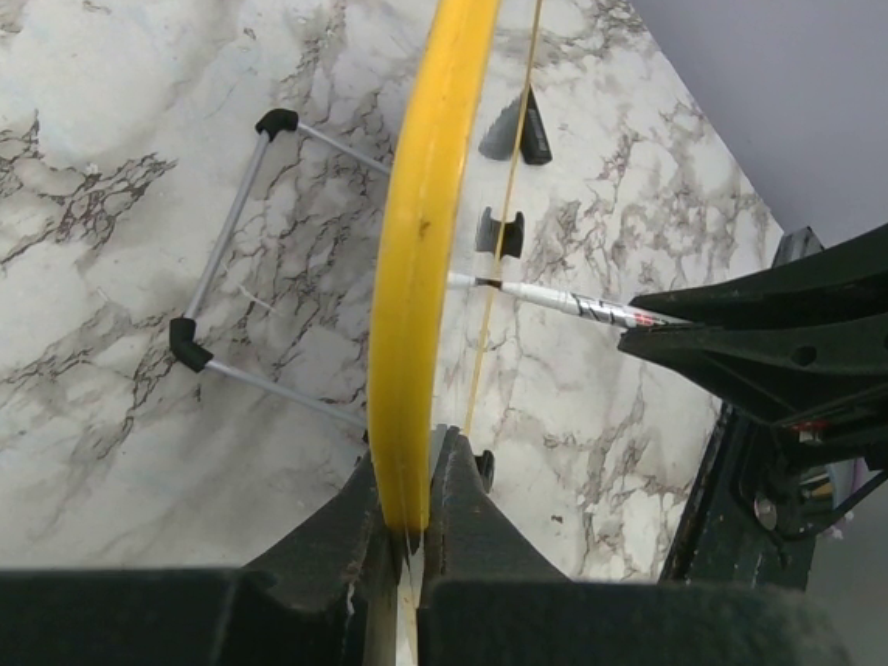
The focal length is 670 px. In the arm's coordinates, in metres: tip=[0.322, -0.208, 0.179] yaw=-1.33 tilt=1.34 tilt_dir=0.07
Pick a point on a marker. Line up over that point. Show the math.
Marker: at (587, 308)
Going straight down, the gripper lands at: (195, 548)
Gap right in the picture ≈ 0.124 m
Gap up in the picture ≈ 0.100 m
Picture right, in the arm's axes = (cos(yaw), sin(yaw)) = (cos(-1.33), sin(-1.33)) = (0.238, -0.971)
Picture up, in the arm's axes = (-sin(yaw), cos(yaw)) = (0.971, 0.238)
Move = gap right × picture right + gap up × picture up = 0.124 × (0.238, -0.971) + 0.100 × (0.971, 0.238) = (0.127, -0.097) m
Goal = tip + move = (0.322, -0.208) + (0.127, -0.097) = (0.449, -0.305) m
Distance to move = √(0.127² + (-0.097)²) = 0.160 m
Lined up before moving (within 0.02 m)? 0.160 ≥ 0.02, so no
